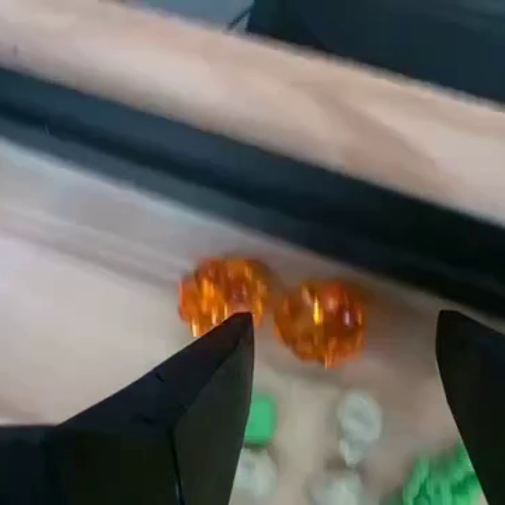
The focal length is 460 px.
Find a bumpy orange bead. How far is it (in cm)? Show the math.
Location: (320, 313)
Endpoints: (289, 348), (358, 297)
Size in pixels = sqrt((358 - 289)^2 + (348 - 297)^2) = 86 px
Physical size ≈ 2.3 cm
Distance = focal length * physical size / size in pixels = 460 * 2.3 / 86 = 12.3 cm
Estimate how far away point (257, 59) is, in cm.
11.6
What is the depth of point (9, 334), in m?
0.150
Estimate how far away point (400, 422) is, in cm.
12.3
